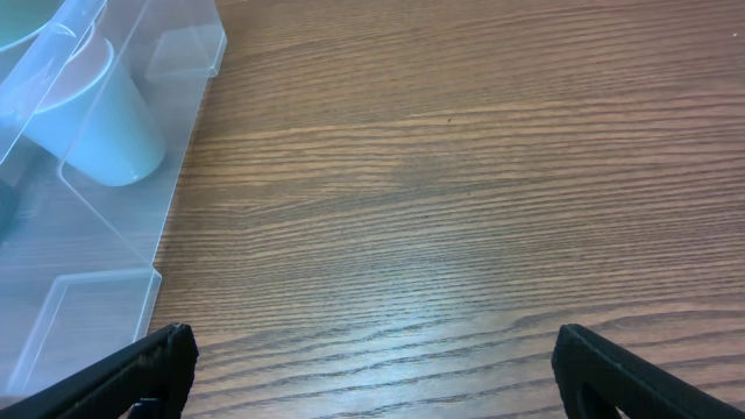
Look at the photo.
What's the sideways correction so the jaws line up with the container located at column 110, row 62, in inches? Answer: Left by 5.6in.
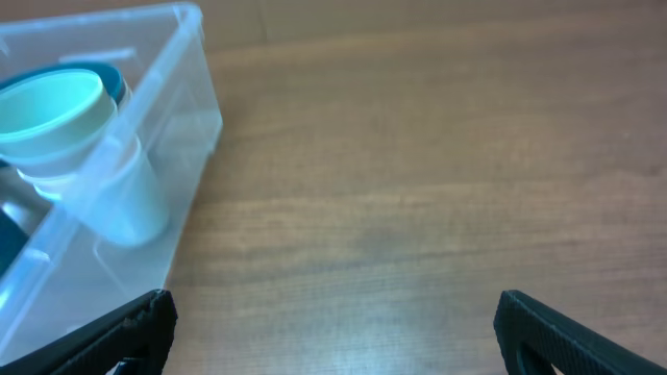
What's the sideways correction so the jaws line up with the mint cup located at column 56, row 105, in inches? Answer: Left by 8.3in.
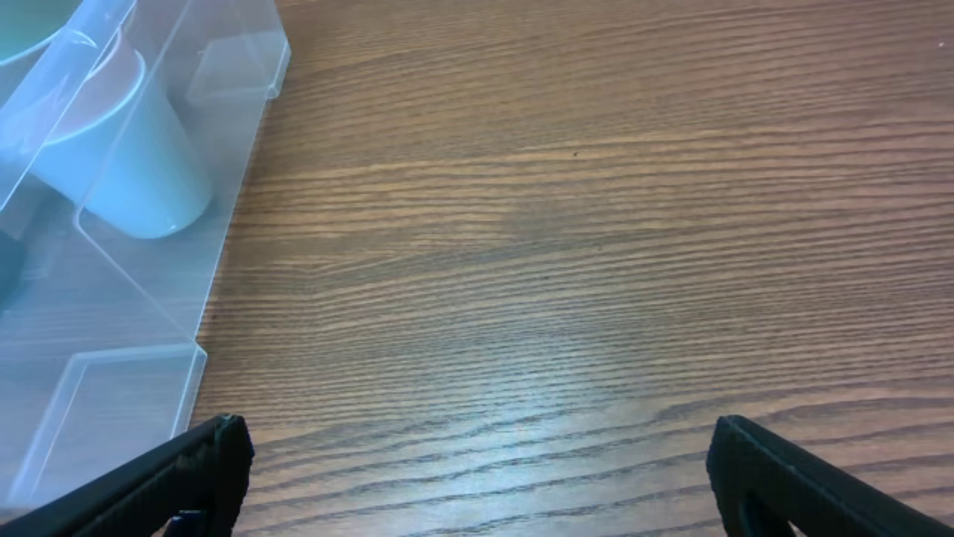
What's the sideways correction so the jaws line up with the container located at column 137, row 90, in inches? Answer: Left by 5.6in.
